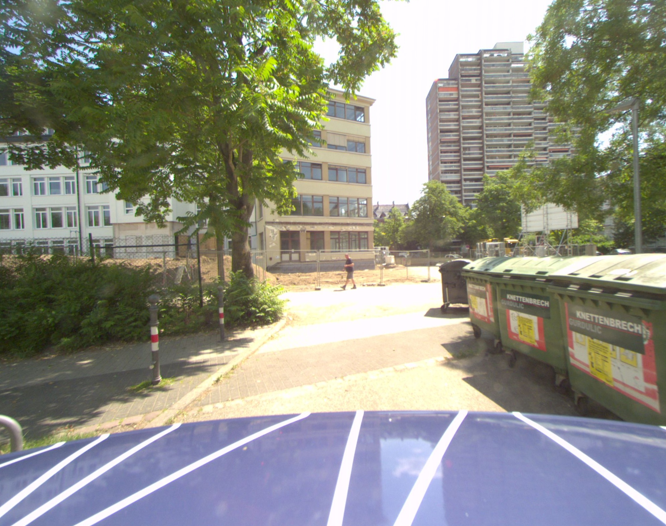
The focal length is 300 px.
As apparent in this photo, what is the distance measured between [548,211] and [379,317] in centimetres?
2564

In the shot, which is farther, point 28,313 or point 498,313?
point 28,313

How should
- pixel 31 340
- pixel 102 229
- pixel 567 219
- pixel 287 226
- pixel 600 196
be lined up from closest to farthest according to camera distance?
pixel 31 340 < pixel 600 196 < pixel 567 219 < pixel 287 226 < pixel 102 229

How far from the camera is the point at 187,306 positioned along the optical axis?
24.3ft

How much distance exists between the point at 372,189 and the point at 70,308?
34.9 meters

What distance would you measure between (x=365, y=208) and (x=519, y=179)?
28.1 metres

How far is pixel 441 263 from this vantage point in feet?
127

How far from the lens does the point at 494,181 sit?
35.8 m

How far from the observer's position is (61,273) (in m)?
6.49

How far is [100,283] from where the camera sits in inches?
262

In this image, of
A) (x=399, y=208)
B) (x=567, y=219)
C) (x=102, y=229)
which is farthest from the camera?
(x=399, y=208)

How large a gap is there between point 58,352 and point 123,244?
37426 mm

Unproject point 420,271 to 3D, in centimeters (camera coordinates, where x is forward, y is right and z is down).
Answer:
(2914, 877, 78)

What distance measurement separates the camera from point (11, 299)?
6255mm

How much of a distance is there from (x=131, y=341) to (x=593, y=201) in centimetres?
1525

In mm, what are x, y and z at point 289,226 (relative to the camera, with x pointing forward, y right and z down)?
(34262, -4536, -3994)

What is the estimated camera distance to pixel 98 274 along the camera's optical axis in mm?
6978

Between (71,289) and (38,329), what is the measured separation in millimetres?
796

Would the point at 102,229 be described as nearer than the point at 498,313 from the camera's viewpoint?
No

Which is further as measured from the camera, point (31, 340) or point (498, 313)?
point (31, 340)

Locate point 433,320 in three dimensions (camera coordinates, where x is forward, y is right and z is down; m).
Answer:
(7.86, 2.70, 1.51)

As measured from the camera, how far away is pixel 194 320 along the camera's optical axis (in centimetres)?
676

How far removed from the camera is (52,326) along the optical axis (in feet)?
18.0
